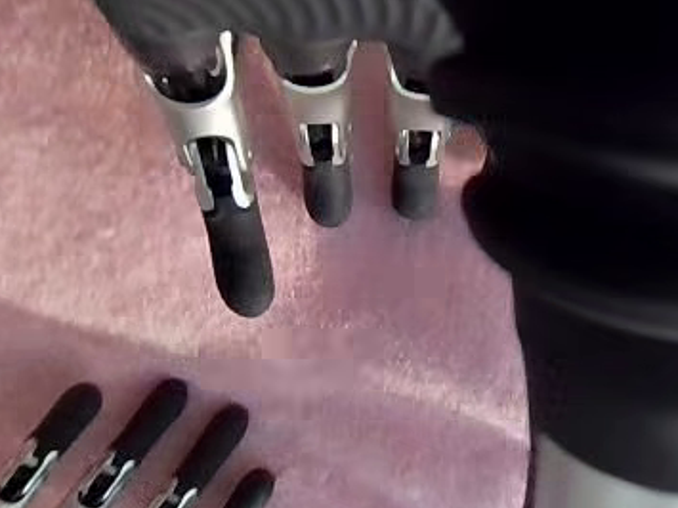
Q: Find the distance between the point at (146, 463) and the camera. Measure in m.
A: I'd estimate 0.21 meters.
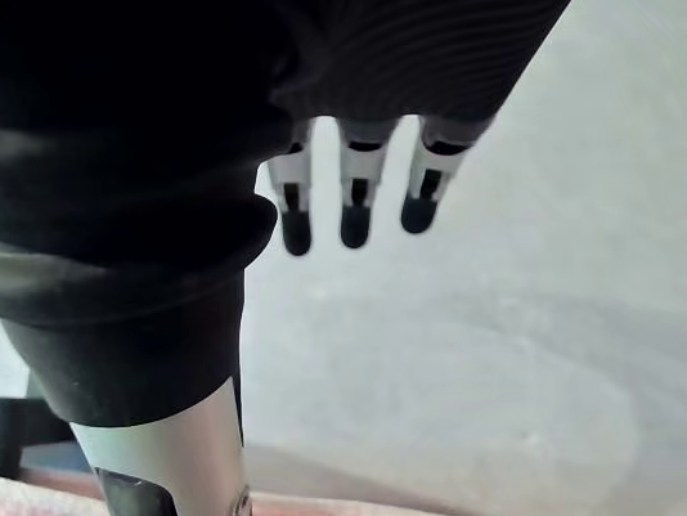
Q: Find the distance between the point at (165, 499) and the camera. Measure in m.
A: I'd estimate 0.08 meters.
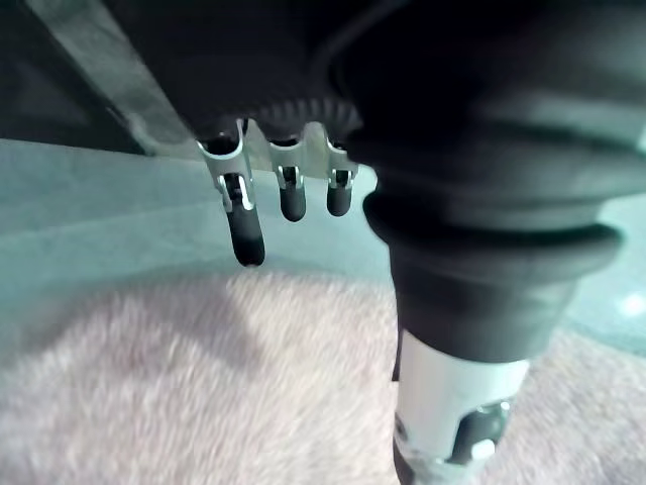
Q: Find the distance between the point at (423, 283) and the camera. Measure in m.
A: I'd estimate 0.06 meters.
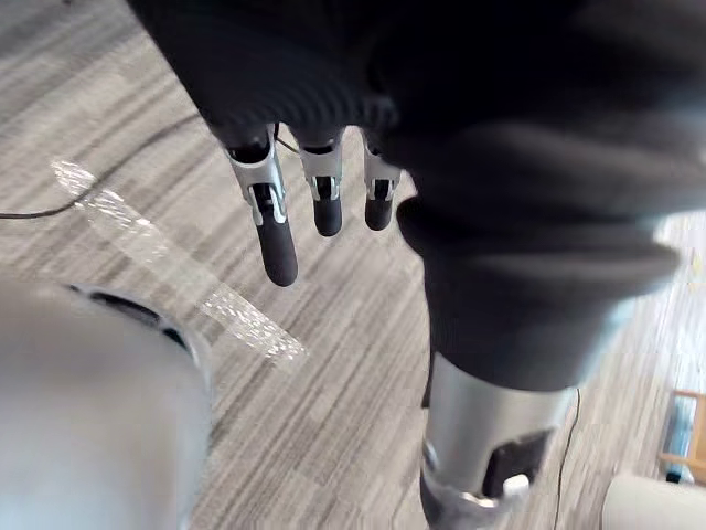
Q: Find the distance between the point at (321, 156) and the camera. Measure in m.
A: I'd estimate 0.15 meters.
